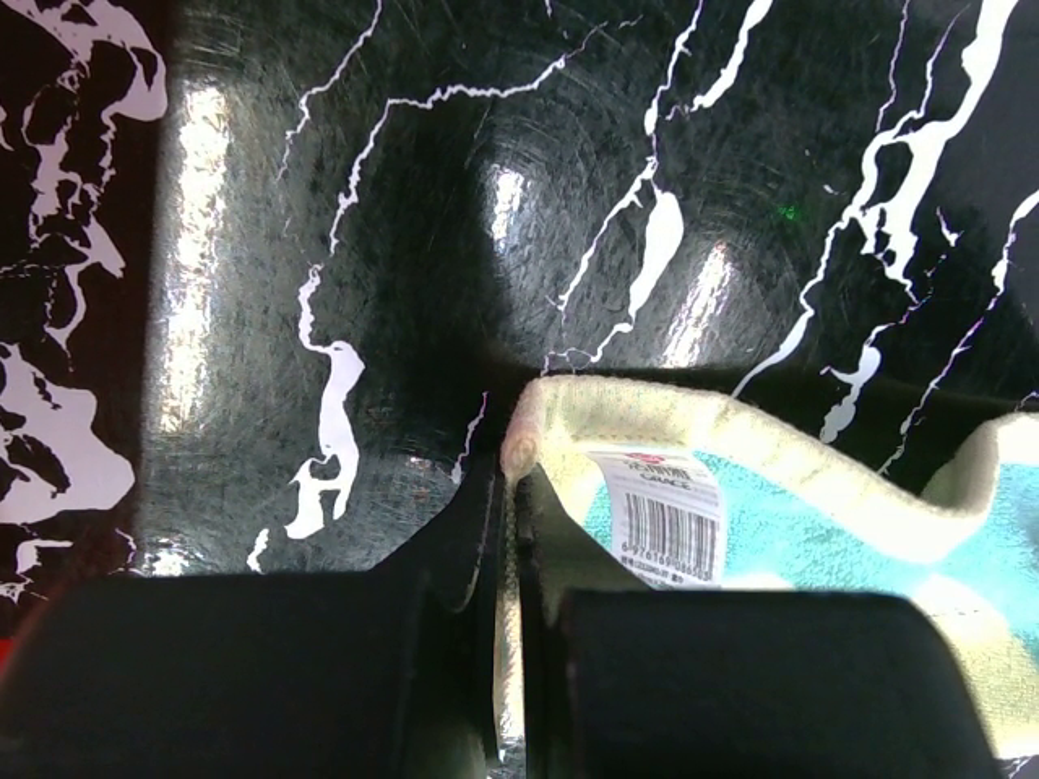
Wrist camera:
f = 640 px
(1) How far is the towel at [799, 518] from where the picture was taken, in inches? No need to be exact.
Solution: Estimated at 7 in.
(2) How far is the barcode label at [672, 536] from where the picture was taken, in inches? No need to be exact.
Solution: Estimated at 6 in.
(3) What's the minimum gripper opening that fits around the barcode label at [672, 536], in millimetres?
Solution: 13 mm
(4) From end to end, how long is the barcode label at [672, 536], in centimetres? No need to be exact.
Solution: I'd put the barcode label at [672, 536] at 2 cm.
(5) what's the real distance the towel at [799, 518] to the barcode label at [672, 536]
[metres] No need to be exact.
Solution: Just about 0.05 m.
